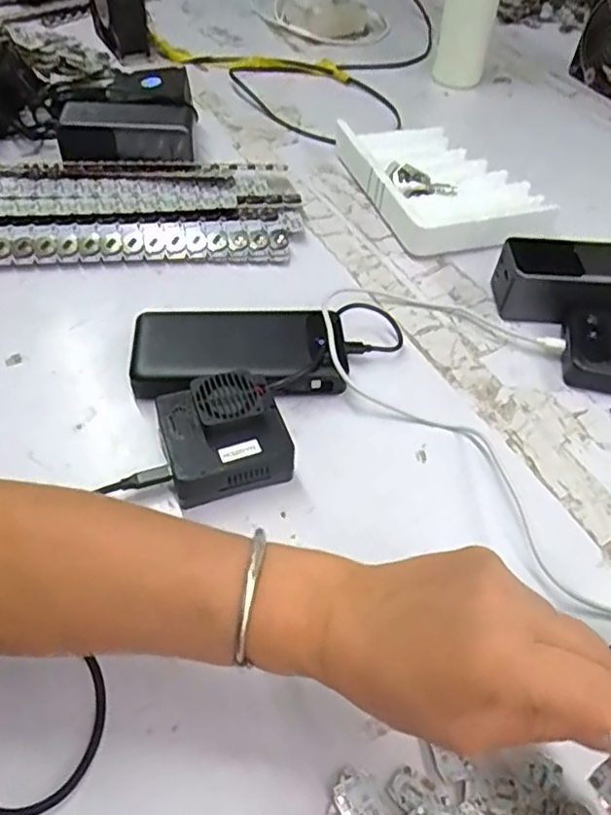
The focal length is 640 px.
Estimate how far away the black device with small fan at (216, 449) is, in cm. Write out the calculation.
Edge pixels: (164, 452), (283, 419)
Actual size ≈ 8.0 cm
Apparent size = √((283 − 164)² + (452 − 419)²) = 123 px
Depth = focal length × actual size ÷ apparent size = 640 × 8.0 ÷ 123 = 41.6 cm
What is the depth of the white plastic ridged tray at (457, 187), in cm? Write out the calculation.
Edge pixels: (337, 120), (522, 234)
Actual size ≈ 21.9 cm
Apparent size = √((522 − 337)² + (234 − 120)²) = 217 px
Depth = focal length × actual size ÷ apparent size = 640 × 21.9 ÷ 217 = 64.6 cm
